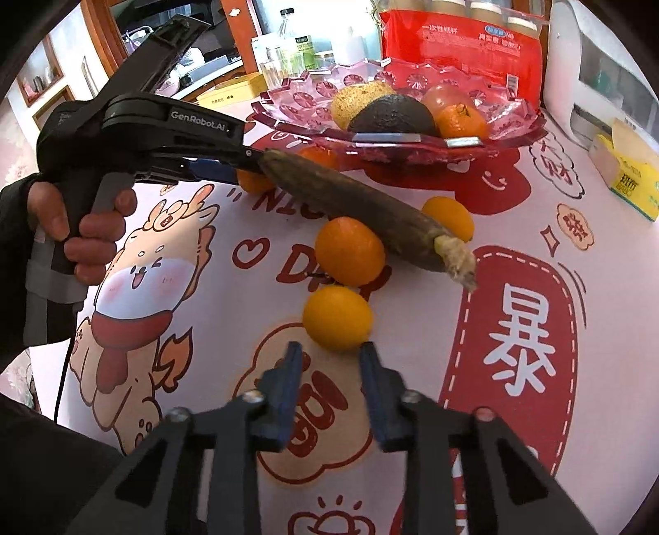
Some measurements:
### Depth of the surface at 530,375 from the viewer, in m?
0.103

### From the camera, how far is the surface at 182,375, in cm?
13.8

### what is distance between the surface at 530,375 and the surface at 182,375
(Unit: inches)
8.5

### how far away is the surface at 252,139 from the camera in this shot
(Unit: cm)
28.7

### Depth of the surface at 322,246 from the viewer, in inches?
5.2

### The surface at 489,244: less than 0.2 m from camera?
Yes

